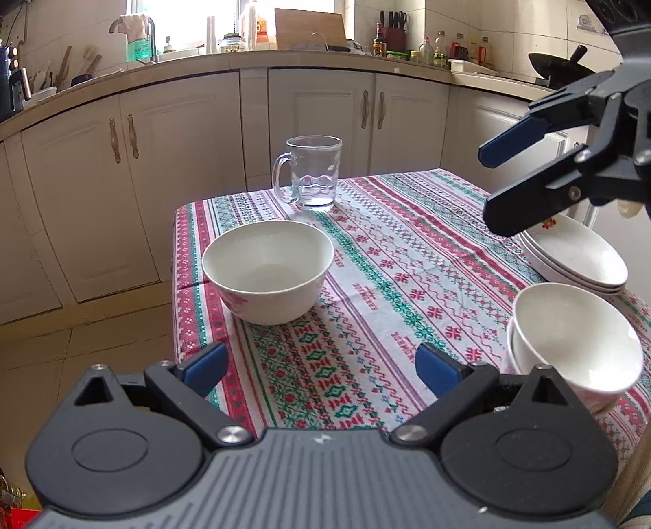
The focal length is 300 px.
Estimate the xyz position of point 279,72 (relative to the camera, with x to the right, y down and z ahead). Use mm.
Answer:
(-131, -615, 769)

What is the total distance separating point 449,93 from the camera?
1.010 meters

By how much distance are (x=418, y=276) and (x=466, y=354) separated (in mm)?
107

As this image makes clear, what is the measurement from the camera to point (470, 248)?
1.149 ft

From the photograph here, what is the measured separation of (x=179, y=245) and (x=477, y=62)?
1621 millimetres

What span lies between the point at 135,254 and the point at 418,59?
1.469 meters

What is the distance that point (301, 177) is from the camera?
0.401m

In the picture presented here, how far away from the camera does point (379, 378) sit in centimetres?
20.9

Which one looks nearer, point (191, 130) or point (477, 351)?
point (477, 351)

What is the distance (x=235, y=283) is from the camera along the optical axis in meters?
0.262

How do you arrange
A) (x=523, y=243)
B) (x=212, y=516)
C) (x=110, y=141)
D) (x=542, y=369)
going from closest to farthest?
(x=212, y=516) < (x=542, y=369) < (x=523, y=243) < (x=110, y=141)

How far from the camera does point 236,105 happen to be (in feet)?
2.571

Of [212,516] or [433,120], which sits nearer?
[212,516]

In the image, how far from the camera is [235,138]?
846mm

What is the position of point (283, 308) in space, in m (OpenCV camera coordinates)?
(-0.029, 0.025, 0.221)

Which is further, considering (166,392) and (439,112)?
(439,112)

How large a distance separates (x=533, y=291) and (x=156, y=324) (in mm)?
1107

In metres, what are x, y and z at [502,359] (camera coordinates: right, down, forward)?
(0.150, 0.071, 0.214)

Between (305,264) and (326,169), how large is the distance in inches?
6.82

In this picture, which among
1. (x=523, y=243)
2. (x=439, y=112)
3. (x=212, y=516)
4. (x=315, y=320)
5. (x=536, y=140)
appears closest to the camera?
(x=212, y=516)

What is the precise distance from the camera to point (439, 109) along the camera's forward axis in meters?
1.044

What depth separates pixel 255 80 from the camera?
0.759 metres

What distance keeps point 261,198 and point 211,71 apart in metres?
0.533
